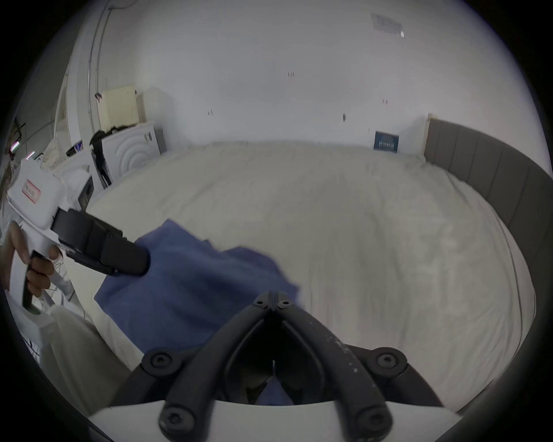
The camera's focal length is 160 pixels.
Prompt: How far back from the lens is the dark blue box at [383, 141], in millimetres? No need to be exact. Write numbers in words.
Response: Eight hundred fifty-eight millimetres

